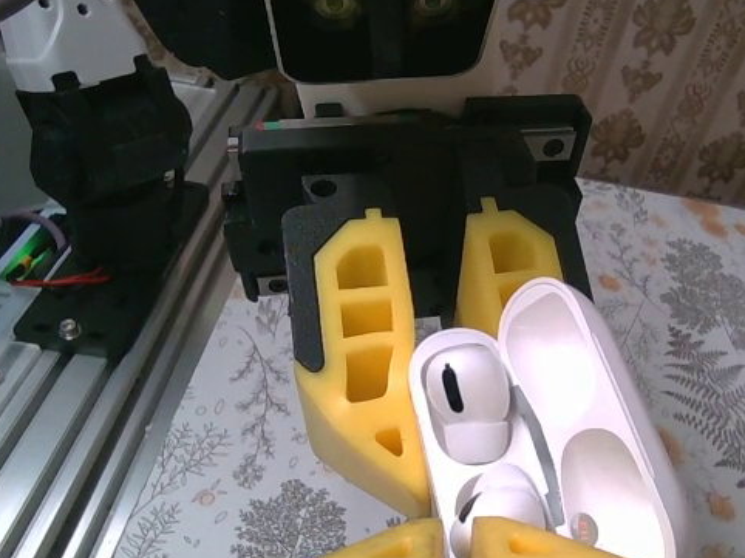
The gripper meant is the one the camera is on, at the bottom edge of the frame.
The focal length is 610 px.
With respect to the gripper, is the aluminium rail at (64, 411) located on the left or on the right?
A: right
B: left
B

Robot self-check: advance 0.1 m in gripper direction; still short of the aluminium rail at (64, 411)?
A: No
B: Yes
B

